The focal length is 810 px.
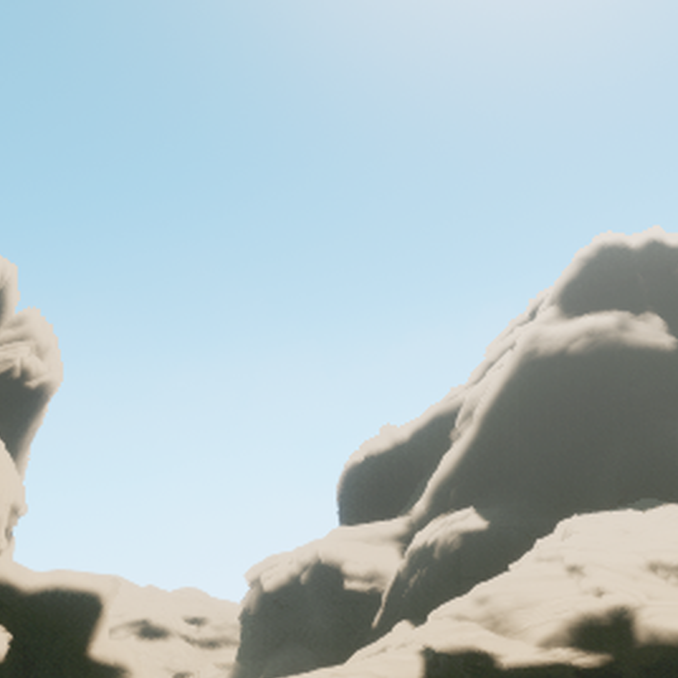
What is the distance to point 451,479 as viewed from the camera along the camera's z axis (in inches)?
2840

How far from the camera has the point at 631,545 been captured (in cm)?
3843

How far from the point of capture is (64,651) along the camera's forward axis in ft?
84.8

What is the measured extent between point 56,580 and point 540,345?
54.7 metres

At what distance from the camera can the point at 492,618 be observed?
34228 mm

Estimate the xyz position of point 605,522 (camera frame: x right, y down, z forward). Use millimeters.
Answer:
(15202, 10542, 44549)

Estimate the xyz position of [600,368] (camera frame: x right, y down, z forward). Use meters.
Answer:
(22.28, 2.73, 67.38)

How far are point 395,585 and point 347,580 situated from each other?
4.62m

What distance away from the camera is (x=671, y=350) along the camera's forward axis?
68.2 meters

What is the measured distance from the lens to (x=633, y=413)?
6650cm

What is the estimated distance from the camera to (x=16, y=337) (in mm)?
70739

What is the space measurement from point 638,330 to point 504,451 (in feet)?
51.7

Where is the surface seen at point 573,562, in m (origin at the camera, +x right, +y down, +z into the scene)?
(10.89, 10.48, 36.32)

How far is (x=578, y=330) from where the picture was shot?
71.3m

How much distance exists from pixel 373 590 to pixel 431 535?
7748 millimetres

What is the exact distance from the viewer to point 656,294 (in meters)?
77.8
